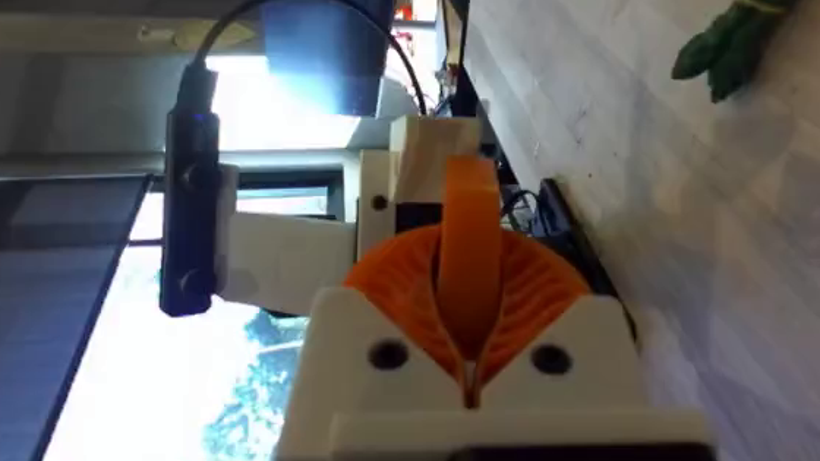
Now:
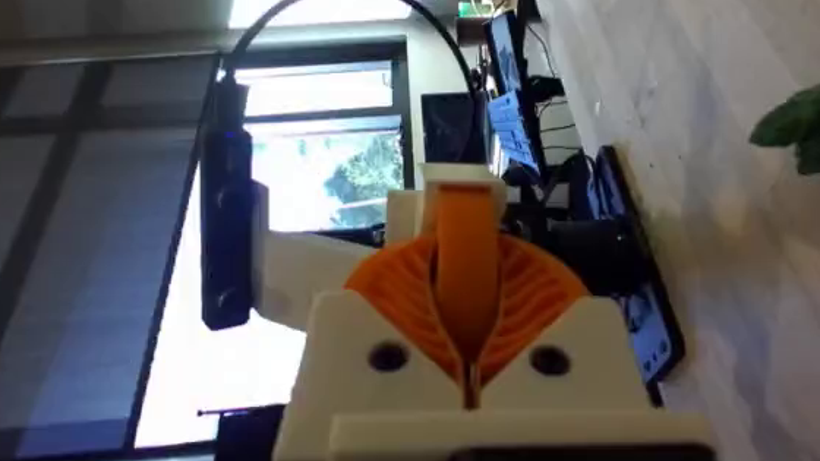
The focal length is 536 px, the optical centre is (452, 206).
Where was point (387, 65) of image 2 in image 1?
[323, 191]
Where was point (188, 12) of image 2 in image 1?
[122, 135]
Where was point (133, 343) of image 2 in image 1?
out of view
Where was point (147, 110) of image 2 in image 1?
[62, 230]
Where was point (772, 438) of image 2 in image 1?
[725, 368]
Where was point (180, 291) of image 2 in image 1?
[71, 430]
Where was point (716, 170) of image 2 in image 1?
[646, 148]
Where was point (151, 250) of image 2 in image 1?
[42, 382]
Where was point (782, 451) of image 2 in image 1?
[736, 376]
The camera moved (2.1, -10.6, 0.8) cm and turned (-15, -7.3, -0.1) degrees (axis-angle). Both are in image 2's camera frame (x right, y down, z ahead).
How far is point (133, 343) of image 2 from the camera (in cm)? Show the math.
In image 1: out of view, so can't triangulate
Depth ≈ 223.9 cm
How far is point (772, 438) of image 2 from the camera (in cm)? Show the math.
In image 1: (725, 368)
Lens distortion: small
Corrected for the turn = (725, 368) rotated by (15, 7.3, 0.1) degrees = (802, 230)
Shift in y = 230 - 438 = -208 px
Pixels from centre = 230 - 206 = 24 px
Depth = (focal length · move down - pixels from centre · move ahead) / shift = (536 · (-10.6) - 24 · 0.8) / (-208) = (-5681.6 - 19.2) / (-208) = -5700.8 / (-208) = 27.4 cm
